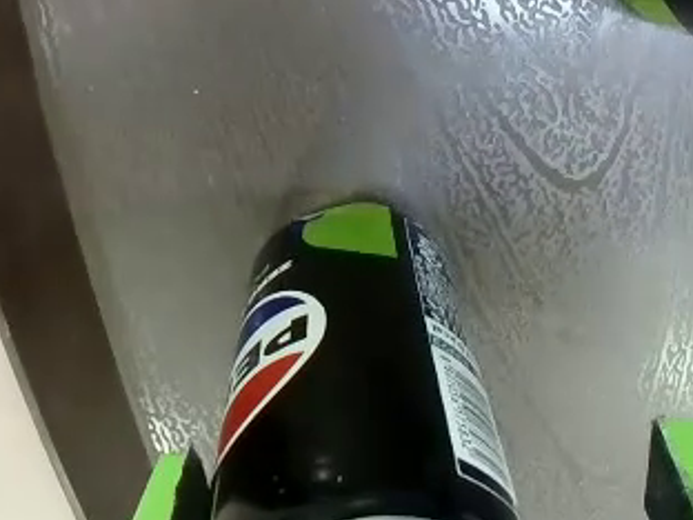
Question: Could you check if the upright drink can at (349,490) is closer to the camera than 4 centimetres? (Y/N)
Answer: N

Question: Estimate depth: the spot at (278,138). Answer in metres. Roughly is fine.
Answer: 0.20 metres

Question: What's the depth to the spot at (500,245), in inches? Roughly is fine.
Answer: 8 inches

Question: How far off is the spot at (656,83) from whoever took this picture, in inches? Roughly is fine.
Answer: 8 inches

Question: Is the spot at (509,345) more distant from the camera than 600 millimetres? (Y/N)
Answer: N

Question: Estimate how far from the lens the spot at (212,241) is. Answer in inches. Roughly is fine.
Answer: 8 inches

